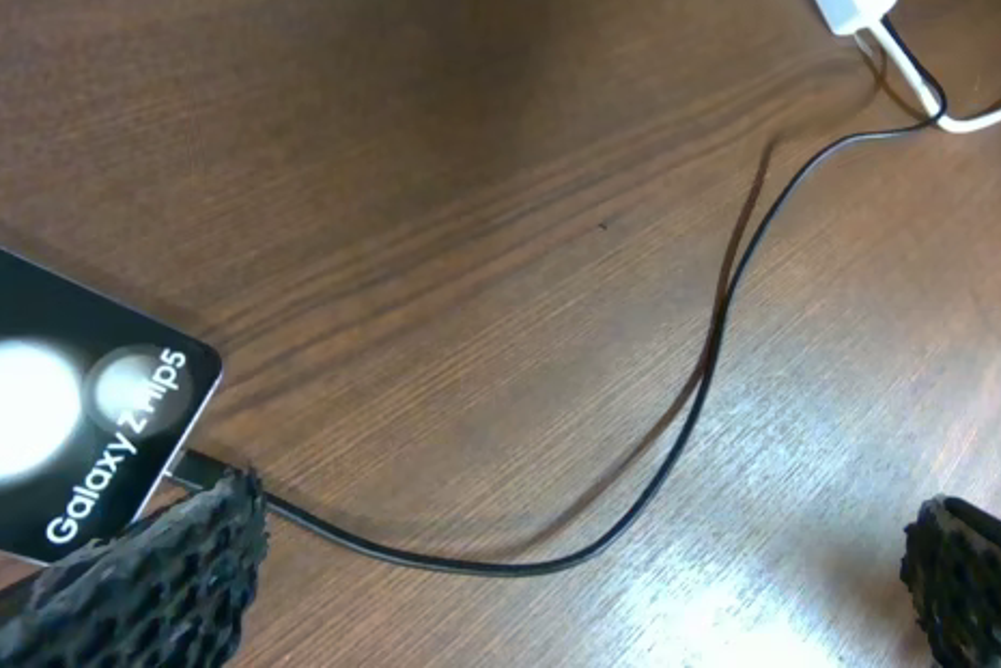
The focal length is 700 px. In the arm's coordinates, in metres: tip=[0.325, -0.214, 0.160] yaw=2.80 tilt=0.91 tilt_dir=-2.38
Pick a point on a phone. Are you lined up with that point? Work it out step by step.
Phone: pixel (61, 386)
Going straight down, the gripper lands at: (341, 517)
Error right in the picture ~ -0.084 m
Error up in the picture ~ 0.034 m
Picture right, in the arm's axes = (cos(yaw), sin(yaw)) = (cos(2.80), sin(2.80)) = (-0.942, 0.335)
Picture up, in the arm's axes = (-sin(yaw), cos(yaw)) = (-0.335, -0.942)
Move = error right * picture right + error up * picture up = -0.084 * (-0.942, 0.335) + 0.034 * (-0.335, -0.942) = (0.068, -0.060) m
Target = tip + move = (0.325, -0.214) + (0.068, -0.060) = (0.393, -0.274) m
Distance to move = sqrt(0.068**2 + (-0.060)**2) = 0.091 m
Lined up (within 0.02 m)? 0.091 >= 0.02, so no
